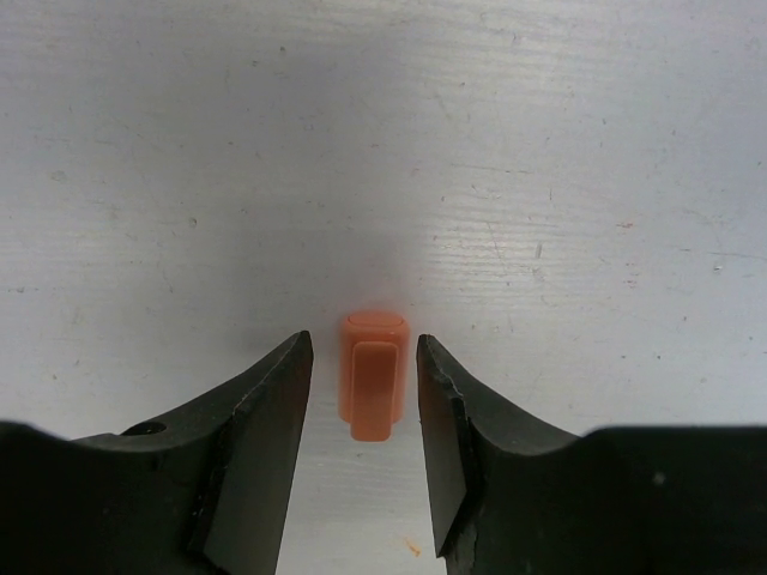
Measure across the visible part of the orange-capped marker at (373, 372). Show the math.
True span ≈ 4.7 cm
Endpoints: (371, 441), (376, 312)
Span in the image = √((376 − 371)² + (441 − 312)²) = 129 px
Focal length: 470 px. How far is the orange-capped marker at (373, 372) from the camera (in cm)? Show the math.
Distance = focal length × true span / span in the image = 470 × 4.7 / 129 = 17.1 cm
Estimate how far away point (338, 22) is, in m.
0.13
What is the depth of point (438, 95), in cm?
13.8
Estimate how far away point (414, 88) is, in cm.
13.7
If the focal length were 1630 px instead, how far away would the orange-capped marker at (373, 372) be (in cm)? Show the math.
Distance = focal length × true span / span in the image = 1630 × 4.7 / 129 = 59.4 cm
